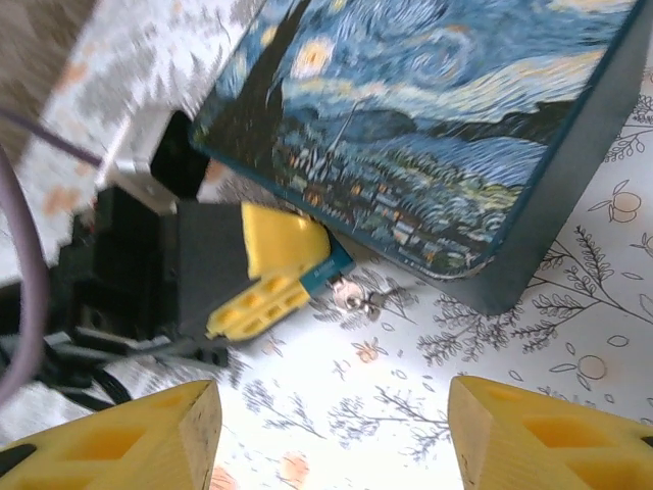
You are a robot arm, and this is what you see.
Does the camera see the surface at (543, 148) from a shorter distance than the surface at (148, 29)? True or false? True.
Which is nearer in depth, the surface at (457, 437) or the surface at (333, 265)? The surface at (457, 437).
What distance is the surface at (388, 120) from the camera at? 0.145 m.
Which is the far one, the surface at (29, 67) or the surface at (475, 246)? The surface at (29, 67).
If you measured straight from the surface at (475, 246) to the surface at (333, 265) with a ruler, what would you get? 0.073 m.
